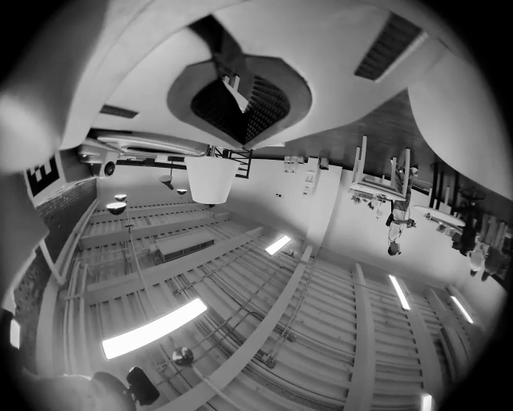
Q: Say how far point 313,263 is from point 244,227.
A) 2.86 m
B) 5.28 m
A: A) 2.86 m
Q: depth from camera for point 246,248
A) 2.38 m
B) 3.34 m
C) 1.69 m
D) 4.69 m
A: B) 3.34 m
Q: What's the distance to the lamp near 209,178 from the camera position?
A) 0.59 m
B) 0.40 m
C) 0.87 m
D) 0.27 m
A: B) 0.40 m
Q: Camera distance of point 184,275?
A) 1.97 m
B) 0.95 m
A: A) 1.97 m
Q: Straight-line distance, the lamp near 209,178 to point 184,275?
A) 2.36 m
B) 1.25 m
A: A) 2.36 m
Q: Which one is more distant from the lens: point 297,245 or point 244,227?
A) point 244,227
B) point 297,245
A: A) point 244,227
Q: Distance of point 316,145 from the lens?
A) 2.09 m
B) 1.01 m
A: A) 2.09 m
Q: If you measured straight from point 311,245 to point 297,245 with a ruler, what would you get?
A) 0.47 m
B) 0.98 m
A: A) 0.47 m
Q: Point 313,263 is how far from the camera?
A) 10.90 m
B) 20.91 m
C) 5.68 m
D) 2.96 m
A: D) 2.96 m
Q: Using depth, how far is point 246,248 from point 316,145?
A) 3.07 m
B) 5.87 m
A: A) 3.07 m
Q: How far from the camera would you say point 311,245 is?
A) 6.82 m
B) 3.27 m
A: B) 3.27 m
